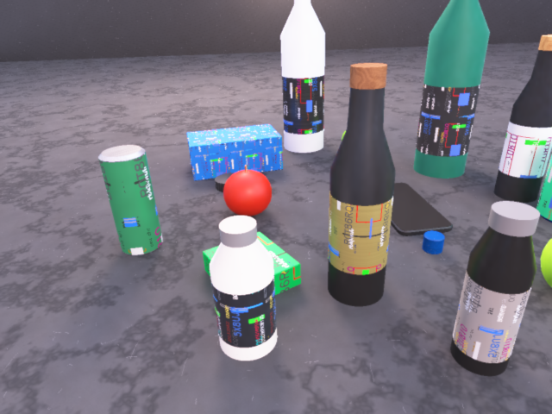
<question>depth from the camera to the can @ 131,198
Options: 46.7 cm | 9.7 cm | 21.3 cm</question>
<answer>46.7 cm</answer>
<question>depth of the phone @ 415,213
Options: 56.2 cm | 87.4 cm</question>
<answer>56.2 cm</answer>
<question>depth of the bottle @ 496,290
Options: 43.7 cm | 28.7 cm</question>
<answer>28.7 cm</answer>
